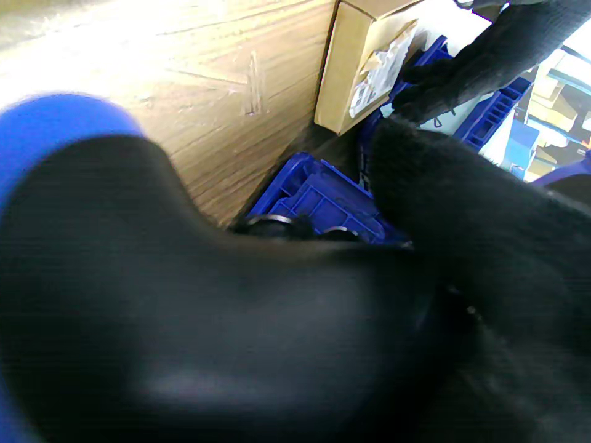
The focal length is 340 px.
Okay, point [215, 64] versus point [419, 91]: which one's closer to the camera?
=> point [215, 64]
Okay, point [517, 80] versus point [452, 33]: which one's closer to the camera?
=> point [517, 80]
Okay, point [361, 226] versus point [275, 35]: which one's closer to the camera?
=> point [275, 35]
